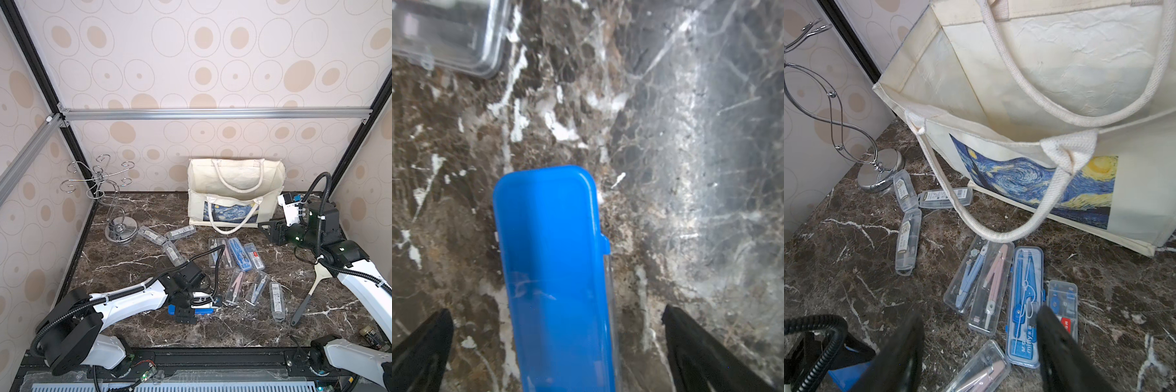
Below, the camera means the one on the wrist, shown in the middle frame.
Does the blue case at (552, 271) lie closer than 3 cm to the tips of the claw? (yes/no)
Yes.
